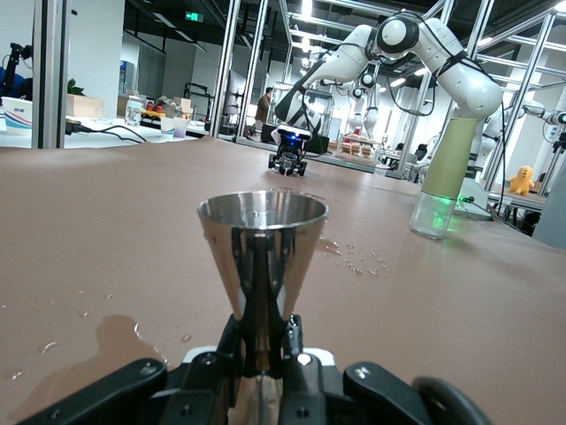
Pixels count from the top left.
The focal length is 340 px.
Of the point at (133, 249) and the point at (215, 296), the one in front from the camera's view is the point at (215, 296).
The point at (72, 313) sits 235 mm from the camera.
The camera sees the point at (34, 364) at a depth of 188 mm.
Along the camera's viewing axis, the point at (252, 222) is 139 mm out.
